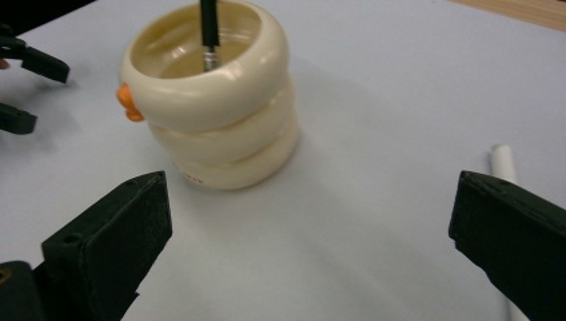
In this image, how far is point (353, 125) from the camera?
0.793ft

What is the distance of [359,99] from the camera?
0.257 metres

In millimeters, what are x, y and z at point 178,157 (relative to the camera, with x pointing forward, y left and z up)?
(188, 67, 2)

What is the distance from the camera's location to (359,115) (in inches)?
9.71

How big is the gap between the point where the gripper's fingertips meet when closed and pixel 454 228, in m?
0.052

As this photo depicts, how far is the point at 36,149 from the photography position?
10.78 inches

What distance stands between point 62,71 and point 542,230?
1.328 ft

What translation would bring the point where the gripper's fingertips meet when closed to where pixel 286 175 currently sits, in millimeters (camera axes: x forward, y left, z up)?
(108, 6, -5)

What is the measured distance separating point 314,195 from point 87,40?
38.3 cm

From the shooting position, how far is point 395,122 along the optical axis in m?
0.238

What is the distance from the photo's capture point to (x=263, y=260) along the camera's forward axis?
0.185 m

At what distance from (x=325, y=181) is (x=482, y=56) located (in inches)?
7.89

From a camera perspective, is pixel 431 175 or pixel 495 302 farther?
pixel 431 175

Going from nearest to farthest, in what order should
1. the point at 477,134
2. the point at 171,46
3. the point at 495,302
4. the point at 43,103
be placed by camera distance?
the point at 495,302 < the point at 171,46 < the point at 477,134 < the point at 43,103

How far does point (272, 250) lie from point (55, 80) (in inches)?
12.47

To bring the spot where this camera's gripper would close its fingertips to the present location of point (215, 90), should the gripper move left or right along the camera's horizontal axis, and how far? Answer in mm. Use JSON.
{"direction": "left", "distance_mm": 42}

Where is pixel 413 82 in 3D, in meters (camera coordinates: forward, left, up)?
(0.262, -0.118, 0.070)

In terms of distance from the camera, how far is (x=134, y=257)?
7.1cm

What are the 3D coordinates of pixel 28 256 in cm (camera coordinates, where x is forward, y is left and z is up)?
(20.8, 18.3, -6.9)

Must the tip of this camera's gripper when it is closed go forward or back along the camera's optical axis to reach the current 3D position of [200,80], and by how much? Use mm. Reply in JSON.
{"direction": "forward", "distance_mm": 29}

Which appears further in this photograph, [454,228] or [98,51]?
[98,51]

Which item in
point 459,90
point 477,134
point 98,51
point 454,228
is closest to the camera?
point 454,228

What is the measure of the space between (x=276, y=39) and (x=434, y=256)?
15.8cm

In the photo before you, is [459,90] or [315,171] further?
[459,90]

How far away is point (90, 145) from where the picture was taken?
26.7cm

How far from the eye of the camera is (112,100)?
30.2 centimetres
